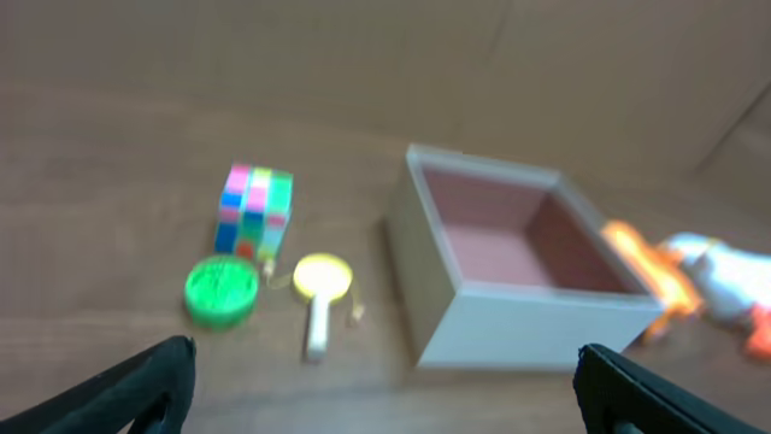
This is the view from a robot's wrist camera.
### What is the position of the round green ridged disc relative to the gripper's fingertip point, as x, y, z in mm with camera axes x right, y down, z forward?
-126, 15, 206

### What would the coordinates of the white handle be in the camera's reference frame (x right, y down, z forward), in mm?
-57, 70, 325

